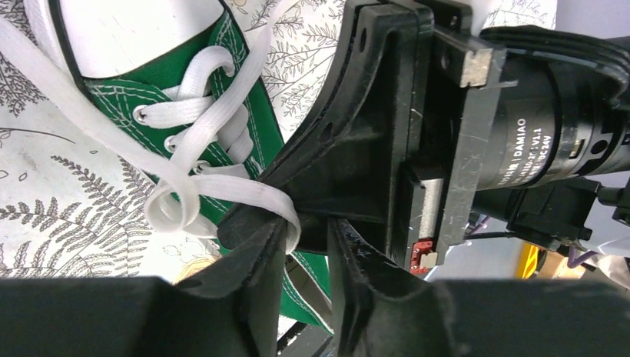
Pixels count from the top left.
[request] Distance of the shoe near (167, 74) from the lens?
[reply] 5.7 inches
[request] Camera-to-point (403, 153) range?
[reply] 4.6 inches
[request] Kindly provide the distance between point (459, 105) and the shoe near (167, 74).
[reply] 4.7 inches
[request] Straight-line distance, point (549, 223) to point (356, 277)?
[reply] 14.7 inches
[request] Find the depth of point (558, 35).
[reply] 4.6 inches
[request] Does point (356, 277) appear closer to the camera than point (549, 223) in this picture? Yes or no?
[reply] yes
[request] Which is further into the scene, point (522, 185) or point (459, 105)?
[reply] point (522, 185)
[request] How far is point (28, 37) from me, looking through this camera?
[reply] 5.6 inches
